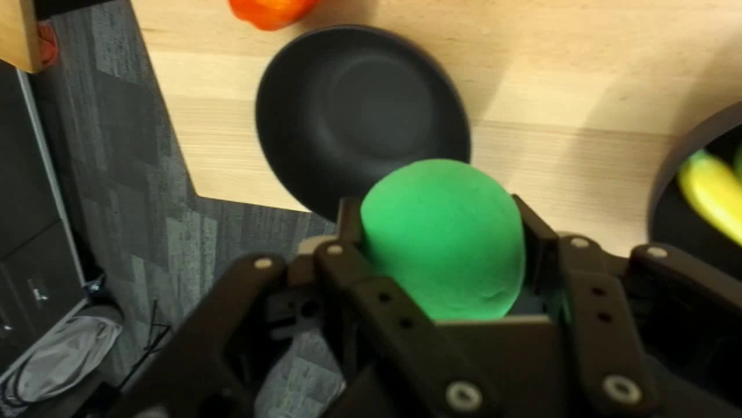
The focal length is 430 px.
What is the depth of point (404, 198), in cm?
13.8
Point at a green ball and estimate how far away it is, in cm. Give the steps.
Pixel: (439, 211)
Edges: (365, 240), (524, 240)
Size in pixels = 524 - 365 = 159 px
Real size ≈ 5.0 cm
Distance from the camera = focal length · real size / size in pixels = 430 · 5.0 / 159 = 13.5 cm
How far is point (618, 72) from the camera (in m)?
0.300
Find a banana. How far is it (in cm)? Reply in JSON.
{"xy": [709, 183], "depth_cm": 30.0}
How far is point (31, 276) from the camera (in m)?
1.608
